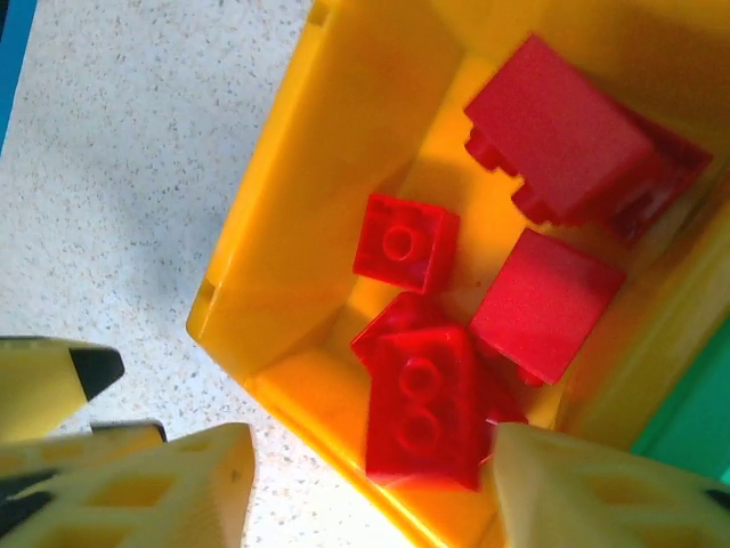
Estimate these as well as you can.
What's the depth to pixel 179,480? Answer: 6.7 cm
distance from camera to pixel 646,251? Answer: 14.1 cm
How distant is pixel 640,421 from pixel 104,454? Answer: 13.5 cm
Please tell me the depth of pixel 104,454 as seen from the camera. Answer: 12.5 cm
